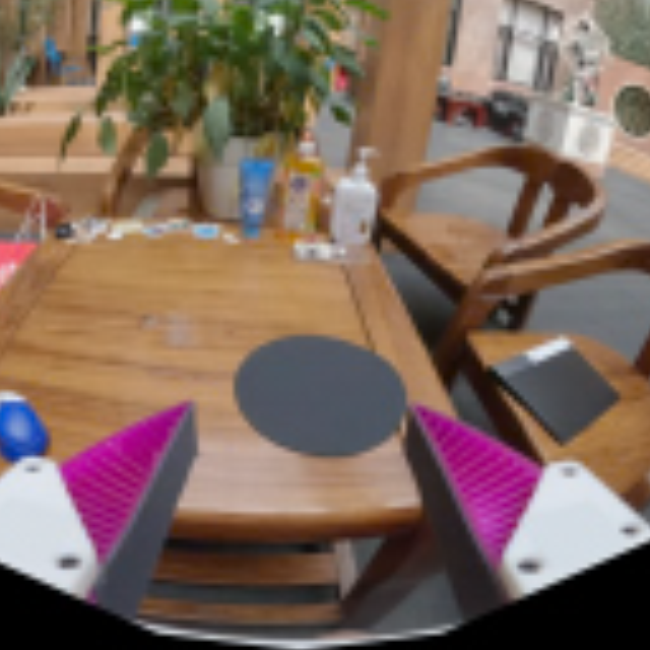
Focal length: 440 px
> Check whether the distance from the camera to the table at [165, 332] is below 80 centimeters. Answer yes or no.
Yes
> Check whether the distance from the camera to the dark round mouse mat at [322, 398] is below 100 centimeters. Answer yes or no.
Yes
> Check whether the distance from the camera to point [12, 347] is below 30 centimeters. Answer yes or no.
No
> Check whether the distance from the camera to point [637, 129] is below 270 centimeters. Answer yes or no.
No
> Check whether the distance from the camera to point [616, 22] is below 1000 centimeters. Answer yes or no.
Yes
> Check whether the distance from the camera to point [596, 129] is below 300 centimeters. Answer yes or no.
No
